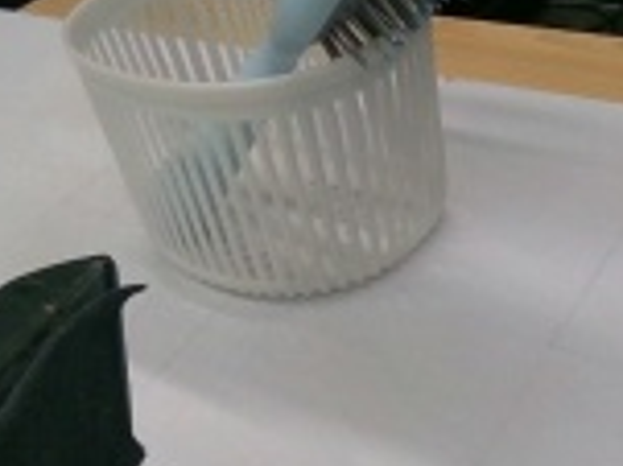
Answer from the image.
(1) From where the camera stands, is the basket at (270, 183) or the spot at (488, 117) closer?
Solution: That would be the basket at (270, 183).
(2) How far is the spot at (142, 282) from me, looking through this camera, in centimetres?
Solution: Roughly 35.9cm from the viewpoint.
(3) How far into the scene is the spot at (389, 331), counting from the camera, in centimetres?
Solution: About 30.7cm from the camera.
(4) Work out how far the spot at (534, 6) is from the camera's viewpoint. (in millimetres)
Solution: The spot at (534, 6) sits about 1837mm away.
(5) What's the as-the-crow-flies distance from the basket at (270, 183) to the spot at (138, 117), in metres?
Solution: Looks like 0.048m.
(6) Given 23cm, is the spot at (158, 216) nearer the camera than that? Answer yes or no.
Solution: no
